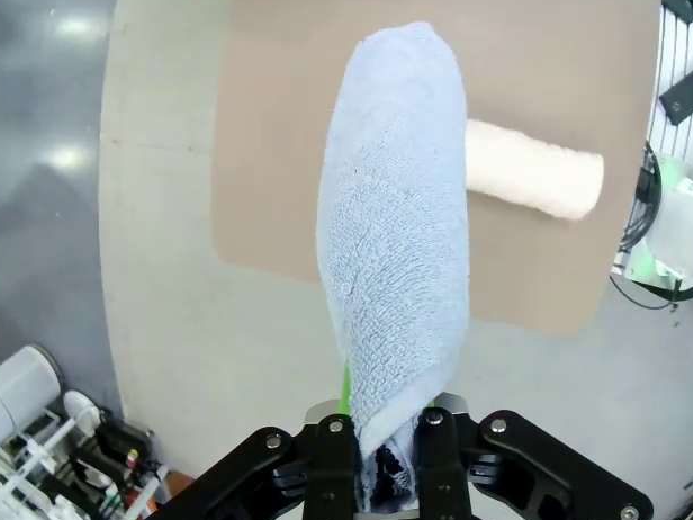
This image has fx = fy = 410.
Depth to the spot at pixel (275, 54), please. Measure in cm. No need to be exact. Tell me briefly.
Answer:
The camera sees the spot at pixel (275, 54) at a depth of 49 centimeters.
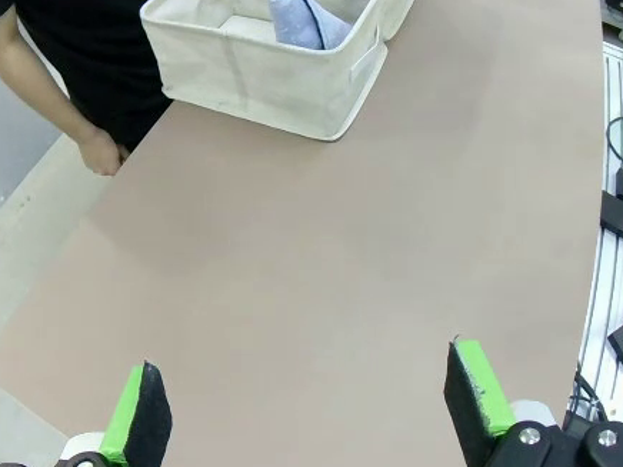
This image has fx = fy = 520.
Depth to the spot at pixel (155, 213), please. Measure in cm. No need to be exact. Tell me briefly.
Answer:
The camera sees the spot at pixel (155, 213) at a depth of 60 centimeters.
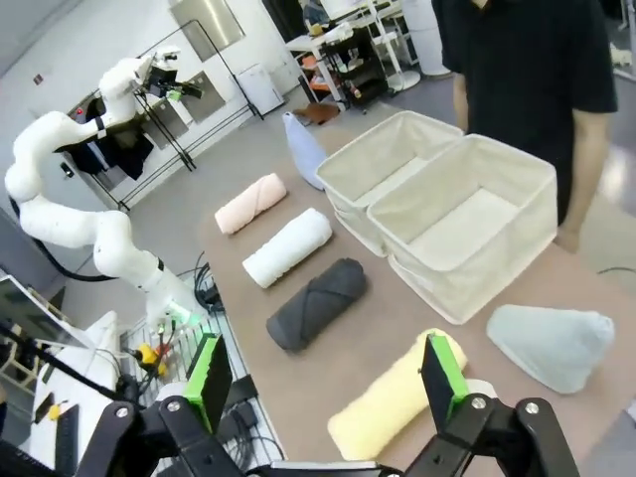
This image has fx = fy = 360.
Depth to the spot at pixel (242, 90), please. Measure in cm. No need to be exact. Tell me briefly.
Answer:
The camera sees the spot at pixel (242, 90) at a depth of 402 centimeters.
